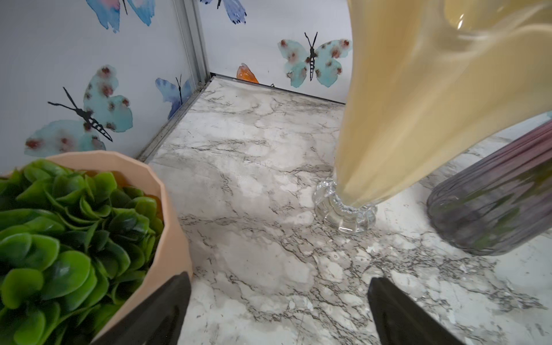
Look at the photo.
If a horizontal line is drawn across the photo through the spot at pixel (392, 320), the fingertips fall above it.
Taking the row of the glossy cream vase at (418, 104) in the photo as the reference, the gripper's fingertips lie below it.
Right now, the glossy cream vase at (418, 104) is 4.6 inches from the gripper tips.
